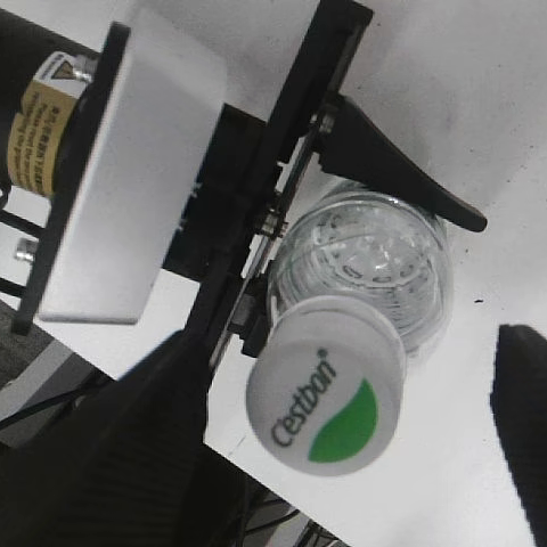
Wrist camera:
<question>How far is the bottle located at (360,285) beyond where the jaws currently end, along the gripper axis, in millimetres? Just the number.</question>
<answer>50</answer>
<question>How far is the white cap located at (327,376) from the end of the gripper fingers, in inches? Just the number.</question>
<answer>0.6</answer>
